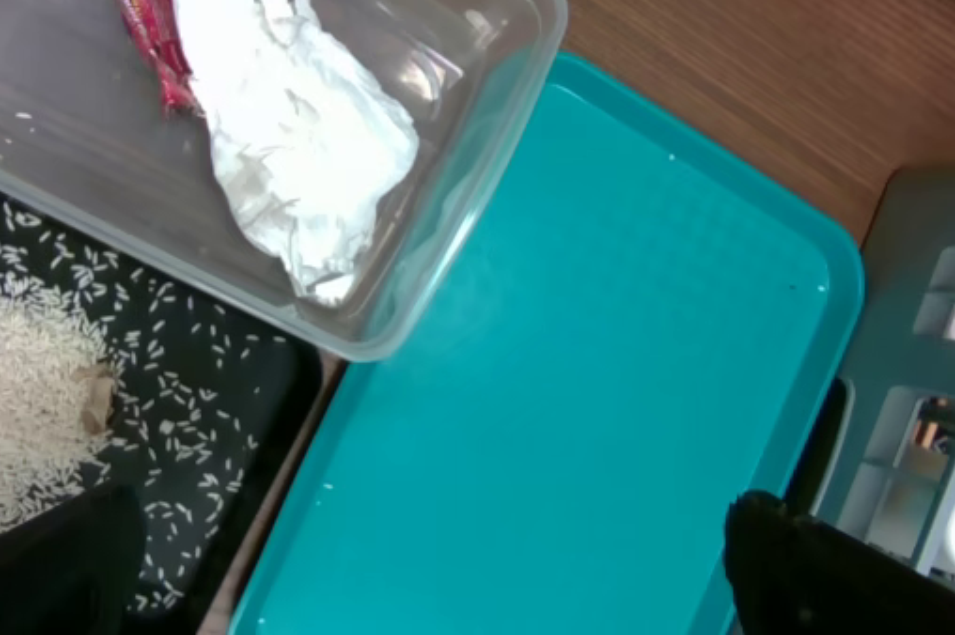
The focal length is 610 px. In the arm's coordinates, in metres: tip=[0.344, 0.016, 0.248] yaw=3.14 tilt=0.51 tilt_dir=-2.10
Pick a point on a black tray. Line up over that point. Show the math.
Black tray: pixel (267, 382)
Where the gripper would land: (314, 349)
Gap right in the picture ≈ -0.025 m
Gap up in the picture ≈ -0.018 m
Picture right, in the arm's axes = (cos(yaw), sin(yaw)) = (cos(3.14), sin(3.14)) = (-1.000, 0.002)
Picture up, in the arm's axes = (-sin(yaw), cos(yaw)) = (-0.002, -1.000)
Move = gap right × picture right + gap up × picture up = -0.025 × (-1.000, 0.002) + (-0.018) × (-0.002, -1.000) = (0.025, 0.018) m
Target = tip + move = (0.344, 0.016) + (0.025, 0.018) = (0.369, 0.034) m
Length of the move = √(0.025² + 0.018²) = 0.031 m
Already lined up (within 0.02 m)? 0.031 ≥ 0.02, so no
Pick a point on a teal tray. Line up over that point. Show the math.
Teal tray: pixel (538, 453)
Where the gripper would land: (314, 349)
Gap right in the picture ≈ 0.136 m
Gap up in the picture ≈ -0.068 m
Picture right, in the arm's axes = (cos(yaw), sin(yaw)) = (cos(3.14), sin(3.14)) = (-1.000, 0.002)
Picture up, in the arm's axes = (-sin(yaw), cos(yaw)) = (-0.002, -1.000)
Move = gap right × picture right + gap up × picture up = 0.136 × (-1.000, 0.002) + (-0.068) × (-0.002, -1.000) = (-0.136, 0.068) m
Target = tip + move = (0.344, 0.016) + (-0.136, 0.068) = (0.208, 0.084) m
Length of the move = √((-0.136)² + 0.068²) = 0.152 m
Already lined up (within 0.02 m)? 0.152 ≥ 0.02, so no
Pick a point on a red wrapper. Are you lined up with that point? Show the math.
Red wrapper: pixel (158, 49)
Where the gripper would land: (314, 349)
Gap right in the picture ≈ -0.074 m
Gap up in the picture ≈ 0.143 m
Picture right, in the arm's axes = (cos(yaw), sin(yaw)) = (cos(3.14), sin(3.14)) = (-1.000, 0.002)
Picture up, in the arm's axes = (-sin(yaw), cos(yaw)) = (-0.002, -1.000)
Move = gap right × picture right + gap up × picture up = -0.074 × (-1.000, 0.002) + 0.143 × (-0.002, -1.000) = (0.074, -0.143) m
Target = tip + move = (0.344, 0.016) + (0.074, -0.143) = (0.418, -0.127) m
Length of the move = √(0.074² + (-0.143)²) = 0.161 m
Lined up (within 0.02 m)? 0.161 ≥ 0.02, so no
